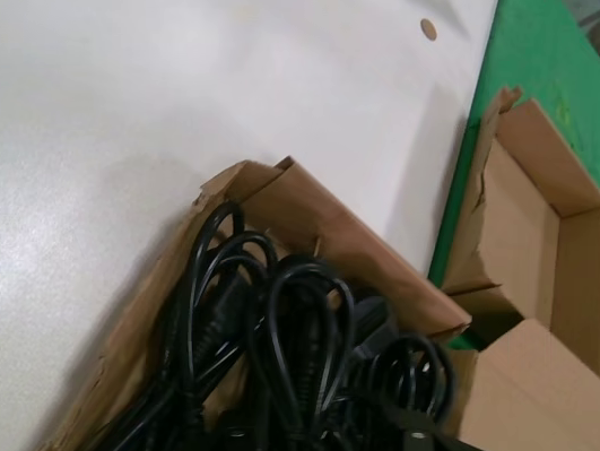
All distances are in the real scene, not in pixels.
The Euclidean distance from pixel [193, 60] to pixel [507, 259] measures 35.6 centimeters.
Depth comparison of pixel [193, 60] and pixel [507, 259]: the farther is pixel [507, 259].
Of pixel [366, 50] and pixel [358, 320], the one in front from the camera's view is pixel [358, 320].
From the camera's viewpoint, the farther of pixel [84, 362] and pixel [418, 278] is pixel [418, 278].
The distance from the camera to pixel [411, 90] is 44.4 centimeters.
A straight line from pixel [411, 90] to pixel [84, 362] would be 37.6 centimeters long.
